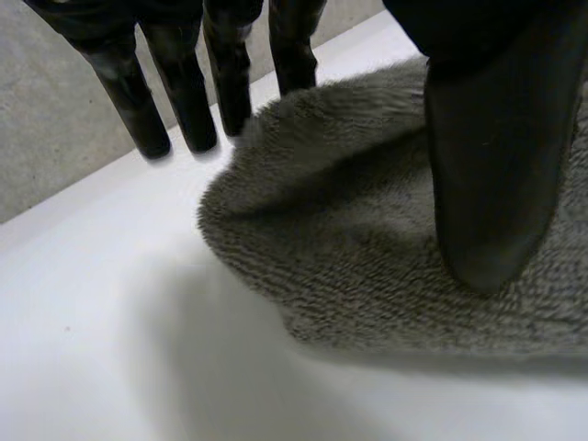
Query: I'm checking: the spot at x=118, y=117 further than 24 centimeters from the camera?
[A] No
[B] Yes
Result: [B] Yes
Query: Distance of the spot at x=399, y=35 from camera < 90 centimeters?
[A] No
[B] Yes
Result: [B] Yes
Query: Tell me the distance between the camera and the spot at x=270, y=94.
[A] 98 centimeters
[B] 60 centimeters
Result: [B] 60 centimeters
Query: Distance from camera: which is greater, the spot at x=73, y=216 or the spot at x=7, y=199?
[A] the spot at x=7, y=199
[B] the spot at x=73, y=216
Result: [A] the spot at x=7, y=199
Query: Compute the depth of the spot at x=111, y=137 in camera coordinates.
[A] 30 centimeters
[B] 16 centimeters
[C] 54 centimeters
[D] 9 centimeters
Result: [C] 54 centimeters
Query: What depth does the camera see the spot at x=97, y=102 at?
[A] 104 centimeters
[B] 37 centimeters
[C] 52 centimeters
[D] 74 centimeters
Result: [C] 52 centimeters
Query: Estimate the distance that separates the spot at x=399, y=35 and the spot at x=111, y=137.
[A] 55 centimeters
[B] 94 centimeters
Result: [A] 55 centimeters
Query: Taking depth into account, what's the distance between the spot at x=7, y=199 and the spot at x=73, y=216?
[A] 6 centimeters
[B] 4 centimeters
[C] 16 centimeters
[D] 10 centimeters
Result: [C] 16 centimeters
